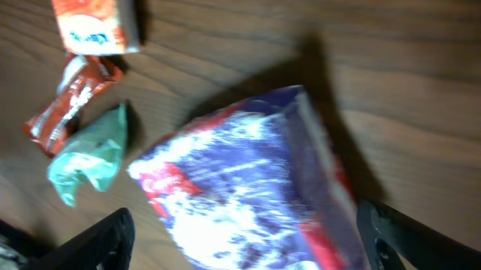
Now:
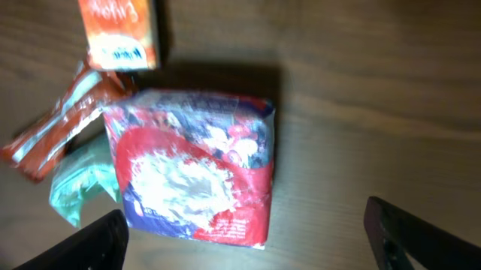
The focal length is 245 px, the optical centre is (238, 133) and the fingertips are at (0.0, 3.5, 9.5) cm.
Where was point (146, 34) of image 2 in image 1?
[111, 14]
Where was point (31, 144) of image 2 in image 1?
[40, 122]
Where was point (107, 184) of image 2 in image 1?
[89, 171]
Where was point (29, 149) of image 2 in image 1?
[40, 126]
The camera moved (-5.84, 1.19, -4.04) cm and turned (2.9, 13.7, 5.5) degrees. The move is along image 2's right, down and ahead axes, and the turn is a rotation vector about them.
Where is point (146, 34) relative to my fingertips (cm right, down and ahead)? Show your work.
Same point in image 1: (111, 14)
Lens distortion: small
Corrected for the turn = (111, 14) rotated by (-2.9, -13.7, -5.5) degrees = (16, 27)
Disparity in x = 16 - 146 = -130 px
Pixels from centre = 16 - 238 = -222 px
Depth = (focal length * move right - pixels from centre * move ahead) / disparity = (245 * (-5.84) - (-222) * (-4.04)) / (-130) = (-1430.8 - 896.88) / (-130) = -2327.68 / (-130) = 17.9 cm
Right of the camera = (x - centre x) * depth / focal length = (146 - 238) * 17.9 / 245 = -6.7 cm
Down from the camera = (y - centre y) * depth / focal length = (34 - 133) * 17.9 / 245 = -7.2 cm
From the fingertips = (right, down, depth) - fingertips = (-6.7, -7.2, 17.9) - (0.0, 3.5, 9.5) = (-6.7, -10.7, 8.4) cm
If I closed now, would that point be between the fingertips? no
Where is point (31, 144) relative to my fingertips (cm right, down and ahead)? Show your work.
Same point in image 1: (40, 122)
Lens distortion: small
Corrected for the turn = (40, 122) rotated by (-2.9, -13.7, -5.5) degrees = (-83, 161)
Disparity in x = -83 - 31 = -114 px
Pixels from centre = -83 - 238 = -321 px
Depth = (focal length * move right - pixels from centre * move ahead) / disparity = (245 * (-5.84) - (-321) * (-4.04)) / (-114) = (-1430.8 - 1296.84) / (-114) = -2727.64 / (-114) = 23.9 cm
Right of the camera ≈ -20.5 cm
Down from the camera ≈ 1.0 cm
From the fingertips = (right, down, depth) - fingertips = (-20.5, 1.0, 23.9) - (0.0, 3.5, 9.5) = (-20.5, -2.5, 14.4) cm
If I closed now, would that point be between the fingertips? no
